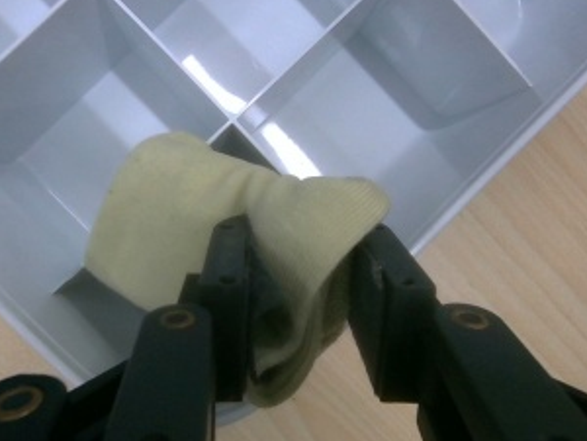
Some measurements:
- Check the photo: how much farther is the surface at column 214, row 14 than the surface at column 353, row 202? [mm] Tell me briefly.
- Just about 94 mm.
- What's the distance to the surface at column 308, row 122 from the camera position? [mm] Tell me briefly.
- Roughly 192 mm.
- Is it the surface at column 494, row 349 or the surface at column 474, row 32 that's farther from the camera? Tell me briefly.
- Looks like the surface at column 474, row 32.
